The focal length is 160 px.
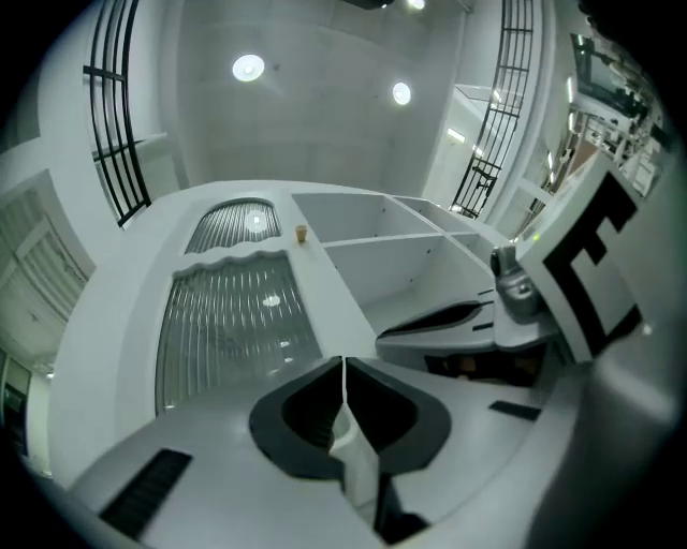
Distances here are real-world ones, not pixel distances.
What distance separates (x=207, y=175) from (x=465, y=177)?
691.0 centimetres

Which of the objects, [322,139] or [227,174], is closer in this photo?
[227,174]

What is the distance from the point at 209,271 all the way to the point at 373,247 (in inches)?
12.03

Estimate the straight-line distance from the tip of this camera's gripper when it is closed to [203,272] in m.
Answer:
0.243

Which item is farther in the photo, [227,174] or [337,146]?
[337,146]

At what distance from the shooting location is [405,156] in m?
4.223

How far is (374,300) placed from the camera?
53.0 centimetres

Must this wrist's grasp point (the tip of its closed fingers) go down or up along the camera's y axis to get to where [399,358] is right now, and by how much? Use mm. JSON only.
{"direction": "down", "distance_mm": 23}

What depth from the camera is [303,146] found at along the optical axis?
145.53 inches

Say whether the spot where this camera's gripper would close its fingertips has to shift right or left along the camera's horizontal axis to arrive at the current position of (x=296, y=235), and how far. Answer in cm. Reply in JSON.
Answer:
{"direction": "left", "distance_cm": 8.4}

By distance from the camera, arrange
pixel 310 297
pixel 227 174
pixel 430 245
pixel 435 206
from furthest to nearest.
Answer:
pixel 227 174 > pixel 435 206 > pixel 430 245 > pixel 310 297

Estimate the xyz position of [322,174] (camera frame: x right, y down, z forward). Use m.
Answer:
(-0.582, -3.109, 4.460)

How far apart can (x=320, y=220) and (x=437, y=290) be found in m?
0.492

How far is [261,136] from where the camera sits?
121.12 inches

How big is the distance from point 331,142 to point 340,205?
4856 mm

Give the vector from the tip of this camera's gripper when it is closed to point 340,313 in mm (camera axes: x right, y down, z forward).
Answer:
(-9, -10, 73)

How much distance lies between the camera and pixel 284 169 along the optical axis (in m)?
3.958

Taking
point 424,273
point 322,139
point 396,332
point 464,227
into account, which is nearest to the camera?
point 396,332

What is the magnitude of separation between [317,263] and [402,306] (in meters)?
0.402

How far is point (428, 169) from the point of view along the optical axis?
395.6cm

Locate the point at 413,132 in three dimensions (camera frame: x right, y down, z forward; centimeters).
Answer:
(209.7, -417.9, 355.9)

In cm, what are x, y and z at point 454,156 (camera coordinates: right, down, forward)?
(373.4, -397.1, 397.9)

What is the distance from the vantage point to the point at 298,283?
20.5 cm

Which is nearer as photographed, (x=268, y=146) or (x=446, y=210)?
(x=446, y=210)

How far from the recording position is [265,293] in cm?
20.4

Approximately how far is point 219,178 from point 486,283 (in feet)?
17.412

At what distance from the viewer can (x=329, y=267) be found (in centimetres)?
23.7
